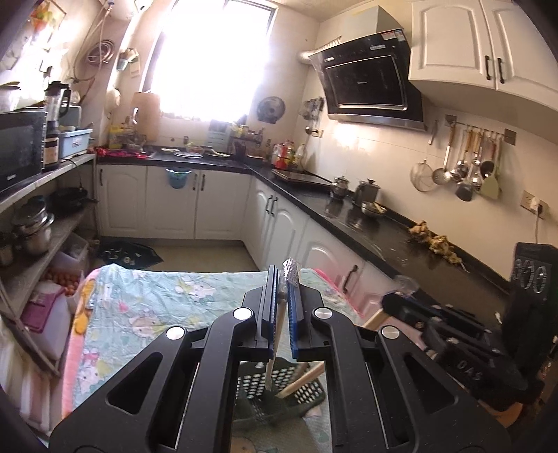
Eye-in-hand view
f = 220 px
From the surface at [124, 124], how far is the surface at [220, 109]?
around 3.1 ft
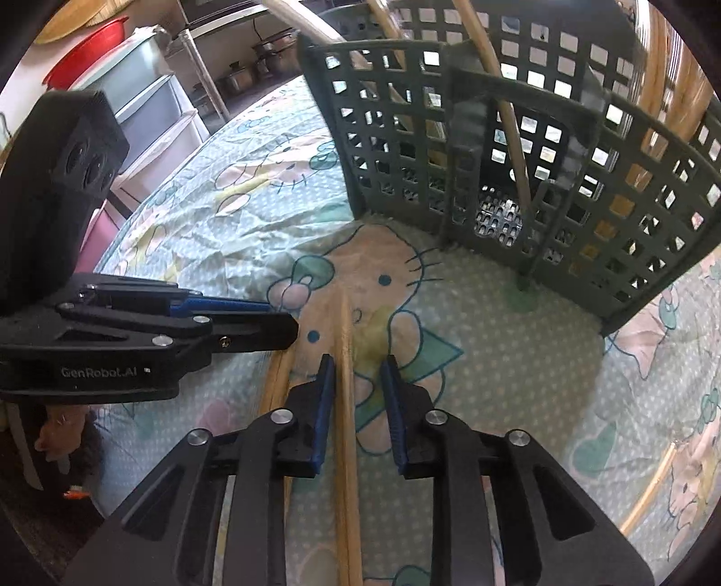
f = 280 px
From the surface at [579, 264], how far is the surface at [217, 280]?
around 0.7 ft
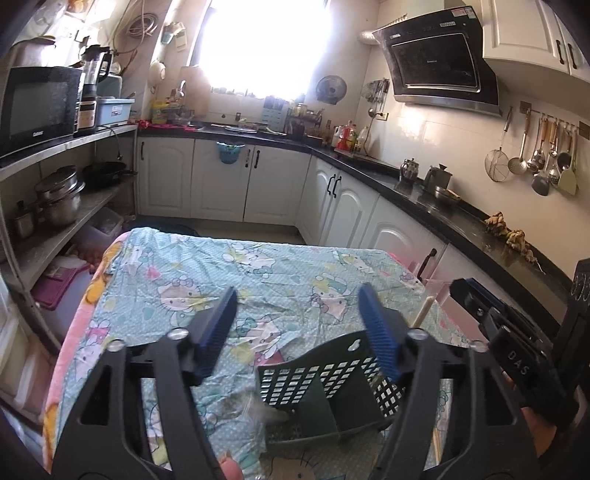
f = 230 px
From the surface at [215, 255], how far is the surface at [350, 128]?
around 5.4 ft
